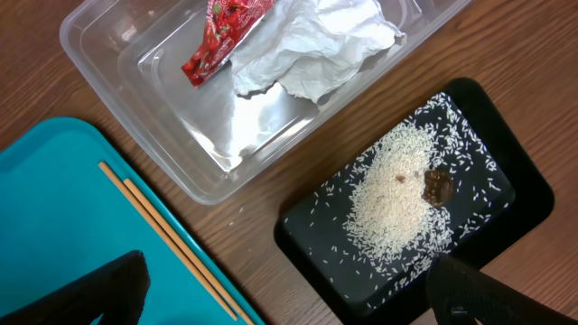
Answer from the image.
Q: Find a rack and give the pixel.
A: No rack visible.
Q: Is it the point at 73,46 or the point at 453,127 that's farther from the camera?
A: The point at 453,127.
